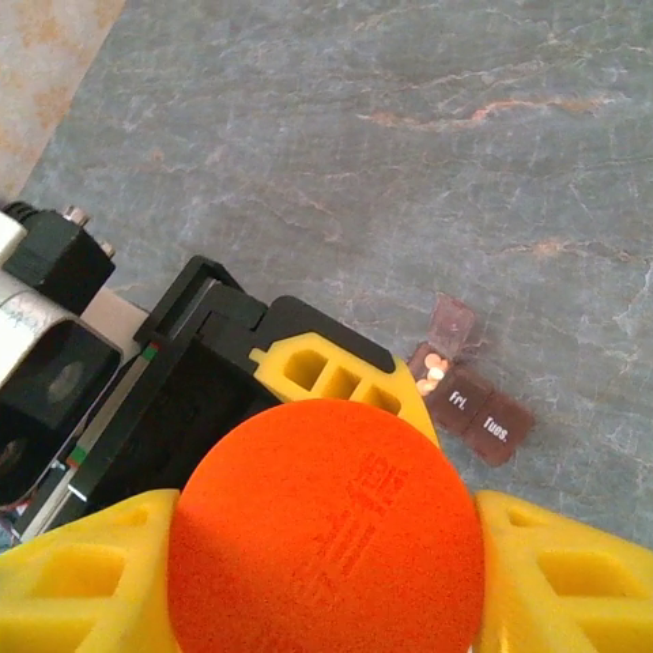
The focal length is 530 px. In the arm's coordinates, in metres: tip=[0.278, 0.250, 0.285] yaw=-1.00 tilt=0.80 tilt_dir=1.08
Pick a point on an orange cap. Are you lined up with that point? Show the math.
Orange cap: pixel (325, 531)
Going straight down, the gripper lands at: (335, 522)
Gap right in the picture ≈ 0.007 m
Gap up in the picture ≈ 0.002 m
Picture right, in the arm's axes = (cos(yaw), sin(yaw)) = (cos(-1.00), sin(-1.00)) = (0.540, -0.841)
Picture up, in the arm's axes = (-sin(yaw), cos(yaw)) = (0.841, 0.540)
Move = gap right × picture right + gap up × picture up = 0.007 × (0.540, -0.841) + 0.002 × (0.841, 0.540) = (0.005, -0.005) m
Goal = tip + move = (0.278, 0.250) + (0.005, -0.005) = (0.283, 0.245) m
Distance to move = √(0.005² + (-0.005)²) = 0.007 m
Lined up (within 0.02 m)? 0.007 < 0.02, so yes
